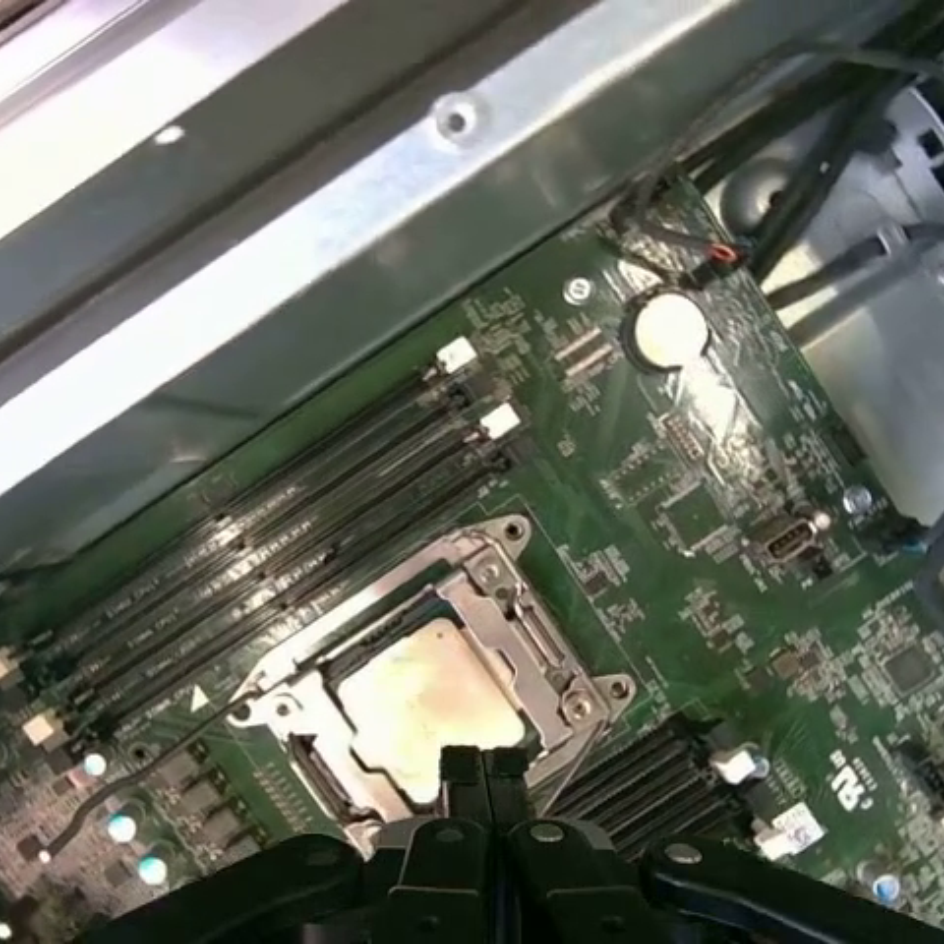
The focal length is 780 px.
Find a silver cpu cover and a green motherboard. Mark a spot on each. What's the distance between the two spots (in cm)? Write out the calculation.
Silver cpu cover: at (443, 653), depth ≈ 21.6 cm
Green motherboard: at (697, 500), depth ≈ 22.3 cm
Difference across the image ≈ 8.4 cm
Depth difference = 22.3 - 21.6 = 0.7 cm
Straight-line distance = √(difference across the image² + depth difference²) = √(8.4² + 0.7²) = 8.4 cm
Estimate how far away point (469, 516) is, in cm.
22.2
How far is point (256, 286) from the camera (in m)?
0.071
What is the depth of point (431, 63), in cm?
7.0
